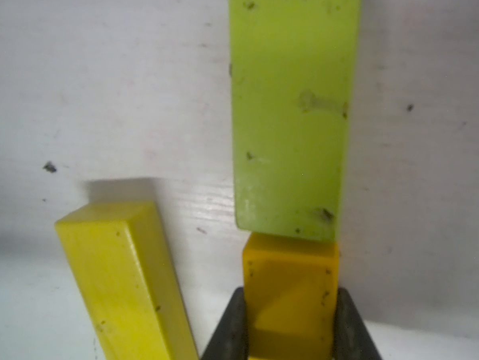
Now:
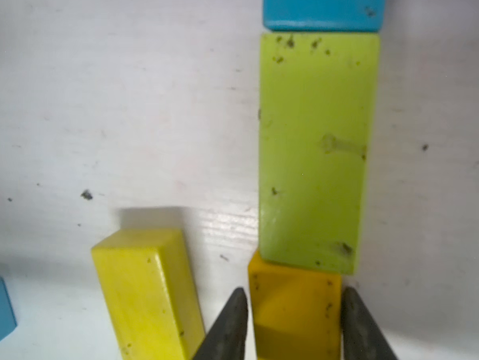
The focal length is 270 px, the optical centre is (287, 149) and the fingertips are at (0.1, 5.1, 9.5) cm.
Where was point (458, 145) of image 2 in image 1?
[445, 104]
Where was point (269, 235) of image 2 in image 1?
[245, 204]
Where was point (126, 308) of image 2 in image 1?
[97, 285]
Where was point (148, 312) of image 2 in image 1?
[121, 288]
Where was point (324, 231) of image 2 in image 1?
[304, 197]
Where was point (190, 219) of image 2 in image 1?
[163, 191]
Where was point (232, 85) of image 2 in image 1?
[203, 41]
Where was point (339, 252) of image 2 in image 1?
[320, 219]
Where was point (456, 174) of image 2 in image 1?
[442, 137]
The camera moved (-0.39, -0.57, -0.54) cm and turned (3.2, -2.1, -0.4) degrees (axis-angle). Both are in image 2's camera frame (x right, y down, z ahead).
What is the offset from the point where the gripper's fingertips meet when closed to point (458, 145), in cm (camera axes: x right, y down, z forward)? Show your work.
In image 1: (445, 104)
Lens distortion: small, but non-square pixels can throw off triangulation
Depth by eye ≈ 7.9 cm
Right of the camera = (x − centre x) × depth ÷ focal length = (458 − 287) × 7.9 ÷ 270 = 5.0 cm
Down from the camera = (y − centre y) × depth ÷ focal length = (145 − 149) × 7.9 ÷ 270 = -0.1 cm
Offset = (right, down, depth) − fingertips = (5.0, -0.1, 7.9) − (0.1, 5.1, 9.5) = (4.9, -5.2, -1.6) cm
Would closing now pinch that exact spot? no
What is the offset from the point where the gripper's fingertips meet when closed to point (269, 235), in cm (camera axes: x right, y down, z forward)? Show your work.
In image 1: (245, 204)
Lens distortion: small, but non-square pixels can throw off triangulation
Depth by eye ≈ 7.9 cm
Right of the camera = (x − centre x) × depth ÷ focal length = (269 − 287) × 7.9 ÷ 270 = -0.5 cm
Down from the camera = (y − centre y) × depth ÷ focal length = (235 − 149) × 7.9 ÷ 270 = 2.5 cm
Offset = (right, down, depth) − fingertips = (-0.5, 2.5, 7.9) − (0.1, 5.1, 9.5) = (-0.6, -2.6, -1.6) cm
Would closing now pinch that exact spot? no
